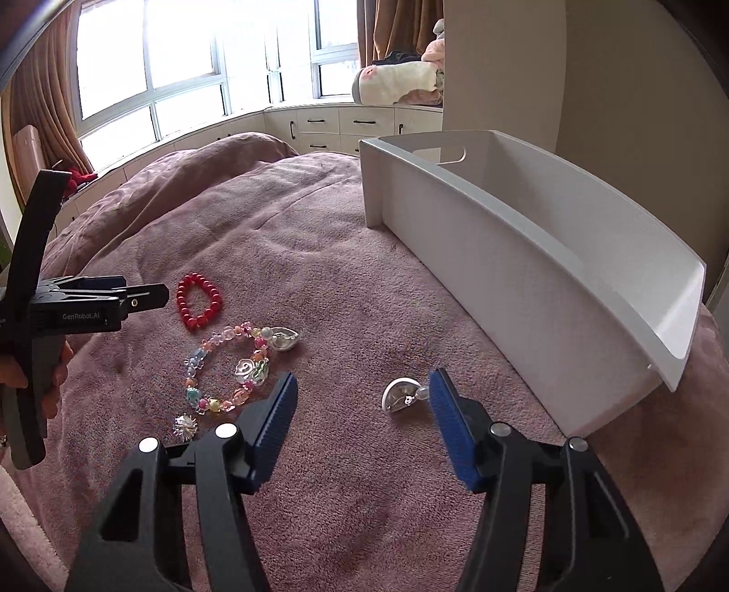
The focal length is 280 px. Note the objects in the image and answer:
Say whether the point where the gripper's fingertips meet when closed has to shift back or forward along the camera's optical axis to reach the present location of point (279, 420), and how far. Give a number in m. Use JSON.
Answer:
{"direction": "back", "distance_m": 0.046}

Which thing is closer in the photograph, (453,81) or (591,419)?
(591,419)

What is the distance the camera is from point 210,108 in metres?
1.69

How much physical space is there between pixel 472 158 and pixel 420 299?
0.20m

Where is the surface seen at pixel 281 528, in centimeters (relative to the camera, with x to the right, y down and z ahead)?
(-4.4, 12.1, 10.9)

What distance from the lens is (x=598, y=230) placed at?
7.43 inches

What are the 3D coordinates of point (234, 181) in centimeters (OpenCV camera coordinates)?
(-21.8, -20.5, 40.3)

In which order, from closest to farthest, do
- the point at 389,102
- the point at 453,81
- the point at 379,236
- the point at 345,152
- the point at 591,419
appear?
the point at 591,419
the point at 379,236
the point at 453,81
the point at 389,102
the point at 345,152

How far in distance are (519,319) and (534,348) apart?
19 millimetres

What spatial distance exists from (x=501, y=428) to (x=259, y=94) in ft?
9.81

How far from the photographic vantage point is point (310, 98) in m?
1.96

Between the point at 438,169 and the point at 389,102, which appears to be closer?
the point at 438,169

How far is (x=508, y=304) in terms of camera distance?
15.1cm

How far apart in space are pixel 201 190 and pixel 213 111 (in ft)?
7.21

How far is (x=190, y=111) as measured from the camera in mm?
1559

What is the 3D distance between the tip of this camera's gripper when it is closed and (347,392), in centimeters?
4.4

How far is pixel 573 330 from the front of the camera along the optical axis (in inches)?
4.13

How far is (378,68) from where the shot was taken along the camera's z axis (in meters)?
1.00

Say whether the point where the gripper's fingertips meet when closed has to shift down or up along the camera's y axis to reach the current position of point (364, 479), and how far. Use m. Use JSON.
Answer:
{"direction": "down", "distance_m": 0.058}

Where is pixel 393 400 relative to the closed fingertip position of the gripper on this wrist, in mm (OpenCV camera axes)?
(17, 21, 31)

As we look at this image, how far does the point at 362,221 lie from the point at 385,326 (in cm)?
15.8

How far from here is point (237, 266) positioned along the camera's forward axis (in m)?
0.27

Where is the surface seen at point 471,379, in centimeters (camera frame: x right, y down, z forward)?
(6.7, 4.8, 16.3)

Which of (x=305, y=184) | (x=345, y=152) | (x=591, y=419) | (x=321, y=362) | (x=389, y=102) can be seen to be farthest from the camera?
(x=345, y=152)

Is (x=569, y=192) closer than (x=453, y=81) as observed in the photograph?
Yes

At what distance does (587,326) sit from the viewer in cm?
9.5

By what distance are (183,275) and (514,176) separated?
398mm
